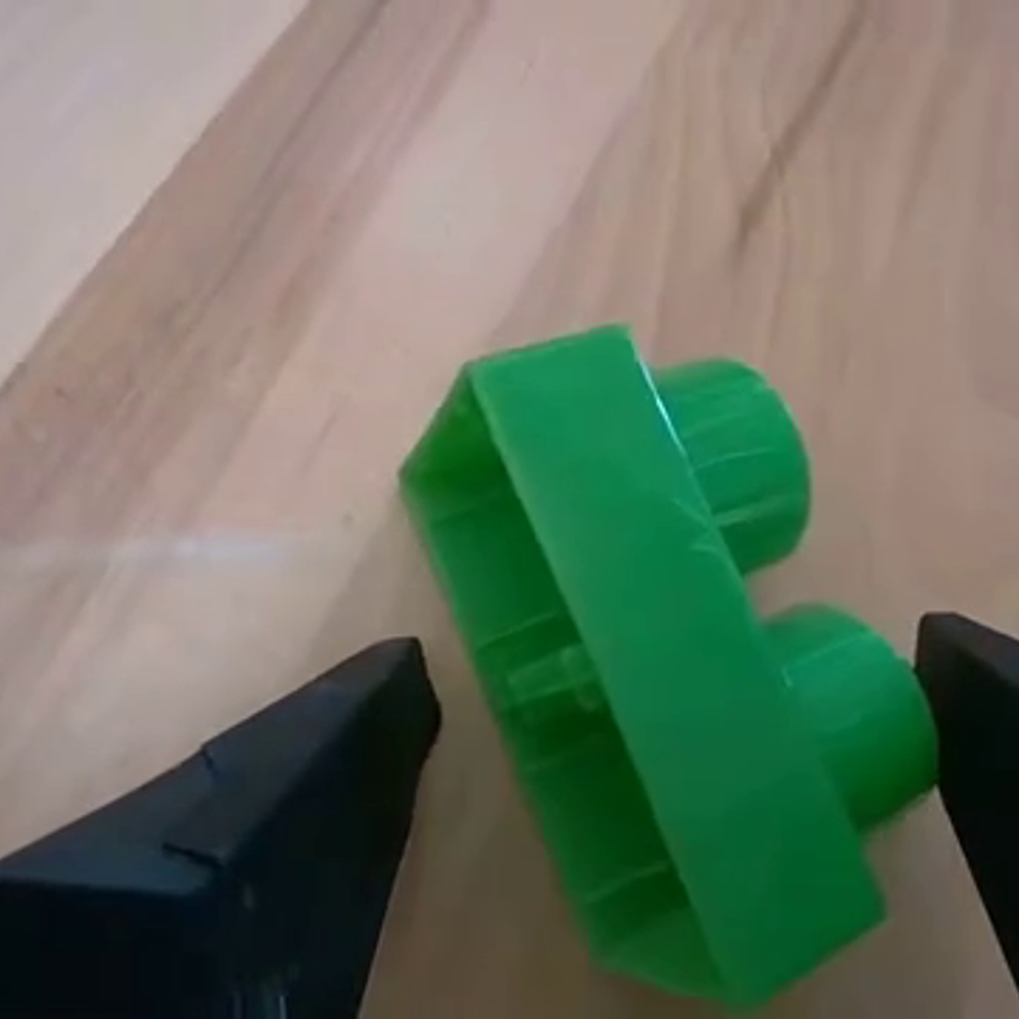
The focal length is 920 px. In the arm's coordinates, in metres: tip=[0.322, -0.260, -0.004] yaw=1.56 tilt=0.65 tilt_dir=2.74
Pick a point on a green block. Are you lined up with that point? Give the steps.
Green block: pixel (658, 680)
Going straight down, the gripper lands at: (635, 679)
Error right in the picture ≈ -0.011 m (measured parallel to the ground, though from here the point appears right of the landing spot)
Error up in the picture ≈ -0.003 m
Picture right, in the arm's axes = (cos(yaw), sin(yaw)) = (cos(1.56), sin(1.56)) = (0.011, 1.000)
Picture up, in the arm's axes = (-sin(yaw), cos(yaw)) = (-1.000, 0.011)
Move = error right × picture right + error up × picture up = -0.011 × (0.011, 1.000) + (-0.003) × (-1.000, 0.011) = (0.003, -0.011) m
Target = tip + move = (0.322, -0.260) + (0.003, -0.011) = (0.325, -0.271) m
Distance to move = √(0.003² + (-0.011)²) = 0.011 m
Lined up (within 0.02 m)? 0.011 < 0.02, so yes
